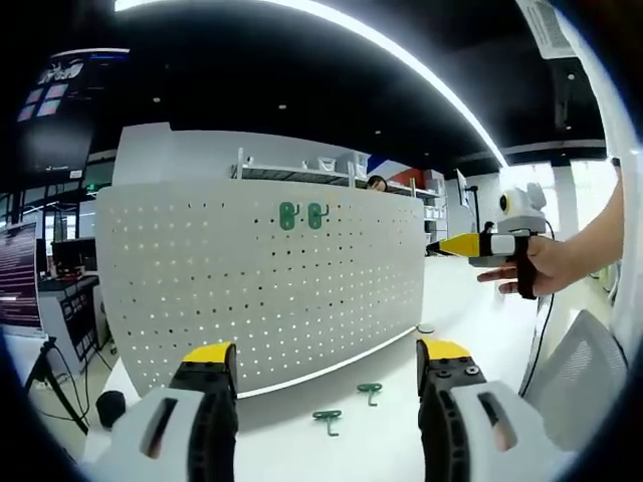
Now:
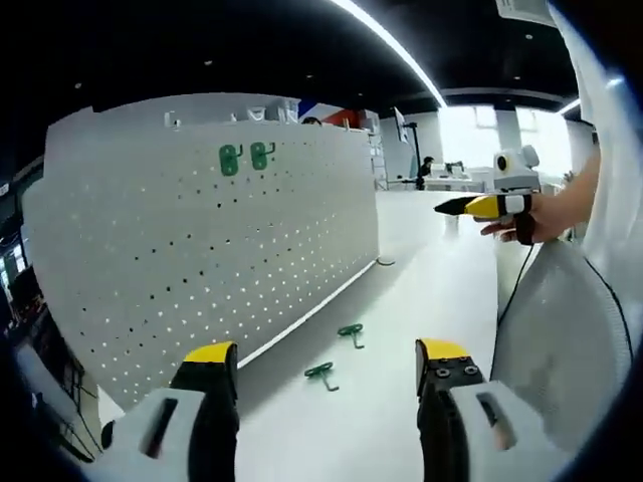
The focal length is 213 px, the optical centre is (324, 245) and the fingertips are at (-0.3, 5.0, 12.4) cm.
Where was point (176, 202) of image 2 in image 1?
[234, 242]
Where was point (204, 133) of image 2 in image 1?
[267, 187]
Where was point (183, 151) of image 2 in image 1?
[246, 199]
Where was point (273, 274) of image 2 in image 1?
[311, 323]
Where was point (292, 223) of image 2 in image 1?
[338, 280]
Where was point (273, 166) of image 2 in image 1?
[327, 226]
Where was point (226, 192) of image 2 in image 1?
[281, 243]
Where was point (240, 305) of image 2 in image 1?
[274, 342]
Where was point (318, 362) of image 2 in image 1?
[329, 408]
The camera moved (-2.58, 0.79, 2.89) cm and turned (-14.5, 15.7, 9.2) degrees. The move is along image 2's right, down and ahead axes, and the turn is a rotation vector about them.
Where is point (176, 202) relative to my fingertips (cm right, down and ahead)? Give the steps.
Same point in image 1: (234, 242)
Lens distortion: too large to triangulate
Depth by eye ≈ 20.9 cm
Right of the camera ≈ -18.0 cm
Down from the camera ≈ -5.2 cm
Offset = (right, down, depth) - fingertips = (-18.0, -5.2, 20.9) - (-0.3, 5.0, 12.4) = (-17.7, -10.2, 8.5) cm
Between the fingers? no
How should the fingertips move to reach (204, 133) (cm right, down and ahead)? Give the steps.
Same point in image 1: (267, 187)
Lens distortion: too large to triangulate
Depth by eye ≈ 21.7 cm
Right of the camera ≈ -15.7 cm
Down from the camera ≈ -14.6 cm
Offset = (right, down, depth) - fingertips = (-15.7, -14.6, 21.7) - (-0.3, 5.0, 12.4) = (-15.4, -19.6, 9.3) cm
Between the fingers? no
